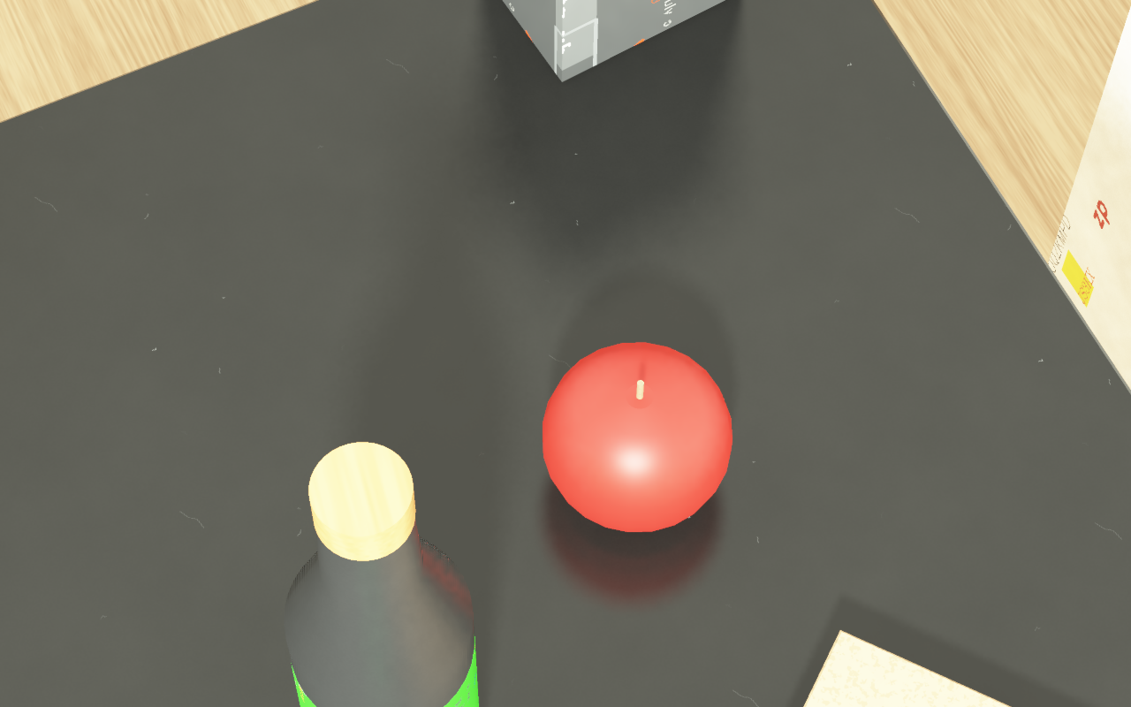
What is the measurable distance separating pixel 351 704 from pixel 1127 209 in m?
0.90

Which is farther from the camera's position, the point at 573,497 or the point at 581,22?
the point at 581,22

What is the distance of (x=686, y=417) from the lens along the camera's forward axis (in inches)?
38.58

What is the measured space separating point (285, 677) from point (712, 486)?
172mm

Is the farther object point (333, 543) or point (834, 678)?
point (834, 678)

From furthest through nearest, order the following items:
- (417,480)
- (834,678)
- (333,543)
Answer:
(417,480) > (834,678) > (333,543)

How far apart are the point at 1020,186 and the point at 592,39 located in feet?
3.44

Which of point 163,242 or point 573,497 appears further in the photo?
point 163,242

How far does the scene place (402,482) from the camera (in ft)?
2.56

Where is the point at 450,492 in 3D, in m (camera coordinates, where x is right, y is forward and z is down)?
(-0.044, 1.033, 0.053)

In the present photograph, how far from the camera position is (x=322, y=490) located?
2.551 feet

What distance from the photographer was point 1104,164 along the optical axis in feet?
5.35

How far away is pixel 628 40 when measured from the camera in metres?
1.12

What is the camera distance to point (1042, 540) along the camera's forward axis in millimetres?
1025

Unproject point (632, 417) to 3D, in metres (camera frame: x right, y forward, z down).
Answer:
(0.024, 0.976, 0.023)

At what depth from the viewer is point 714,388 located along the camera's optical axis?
3.275ft

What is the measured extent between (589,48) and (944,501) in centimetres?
24.0

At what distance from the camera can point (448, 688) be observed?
86.1 centimetres

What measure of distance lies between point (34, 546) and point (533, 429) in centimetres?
19.4

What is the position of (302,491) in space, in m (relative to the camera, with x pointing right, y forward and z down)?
(-0.100, 1.033, 0.053)

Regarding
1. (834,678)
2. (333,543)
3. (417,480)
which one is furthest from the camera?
(417,480)

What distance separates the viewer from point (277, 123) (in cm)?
111.2

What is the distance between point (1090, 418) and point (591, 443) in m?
0.21
